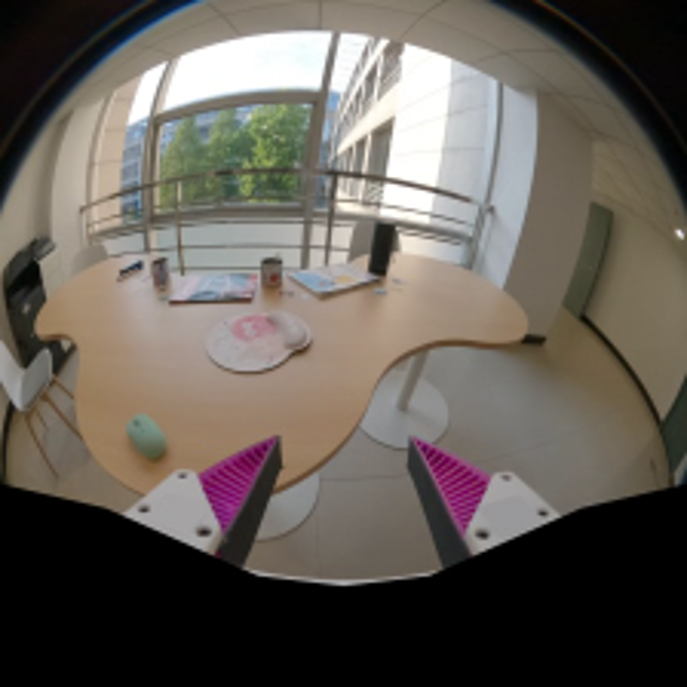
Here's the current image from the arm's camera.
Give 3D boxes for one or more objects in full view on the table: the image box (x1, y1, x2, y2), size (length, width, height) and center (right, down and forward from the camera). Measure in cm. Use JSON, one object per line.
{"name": "green computer mouse", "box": [126, 414, 166, 460], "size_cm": [9.2, 5.8, 3.2], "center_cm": [-32.5, 15.5, 33.0]}

